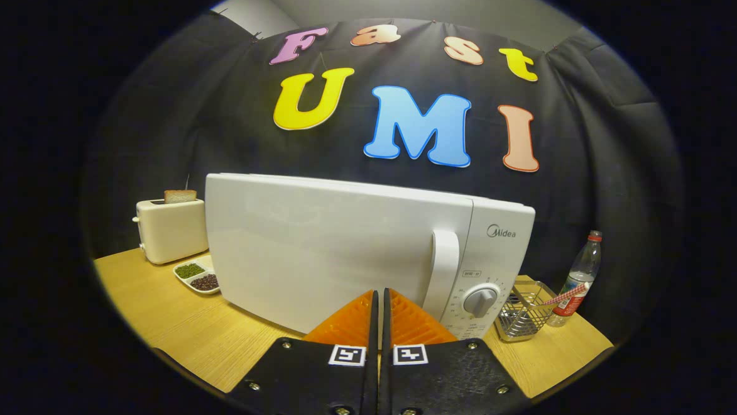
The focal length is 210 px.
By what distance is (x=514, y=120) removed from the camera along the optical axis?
0.53 meters

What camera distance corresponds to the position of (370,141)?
60.7cm

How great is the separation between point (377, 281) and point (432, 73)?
2.569 ft

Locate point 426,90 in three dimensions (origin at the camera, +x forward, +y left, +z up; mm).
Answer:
(579, -187, 460)

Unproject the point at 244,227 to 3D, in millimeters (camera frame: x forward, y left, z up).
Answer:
(196, 136, -24)

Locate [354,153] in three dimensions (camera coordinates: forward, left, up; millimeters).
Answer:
(614, 45, 192)

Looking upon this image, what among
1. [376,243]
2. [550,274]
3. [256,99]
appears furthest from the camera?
[256,99]

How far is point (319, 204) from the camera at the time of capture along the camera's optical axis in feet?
0.57

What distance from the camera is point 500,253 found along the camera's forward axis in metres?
0.15

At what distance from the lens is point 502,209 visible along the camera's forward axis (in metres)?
0.15

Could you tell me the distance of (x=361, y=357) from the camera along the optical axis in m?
0.06

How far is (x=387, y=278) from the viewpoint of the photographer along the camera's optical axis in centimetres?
17.4

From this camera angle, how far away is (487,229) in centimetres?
15.2

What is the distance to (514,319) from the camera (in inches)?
8.58

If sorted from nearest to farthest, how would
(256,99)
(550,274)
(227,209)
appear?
1. (227,209)
2. (550,274)
3. (256,99)

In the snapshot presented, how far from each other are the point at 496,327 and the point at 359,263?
0.958ft

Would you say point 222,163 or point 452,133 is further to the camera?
point 222,163

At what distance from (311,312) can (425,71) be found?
847 millimetres

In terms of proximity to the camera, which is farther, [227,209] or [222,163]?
[222,163]

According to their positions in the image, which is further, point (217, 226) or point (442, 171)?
point (442, 171)

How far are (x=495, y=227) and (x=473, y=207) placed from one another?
3.0cm

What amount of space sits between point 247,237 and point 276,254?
1.69 inches

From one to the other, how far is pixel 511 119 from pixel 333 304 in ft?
2.61
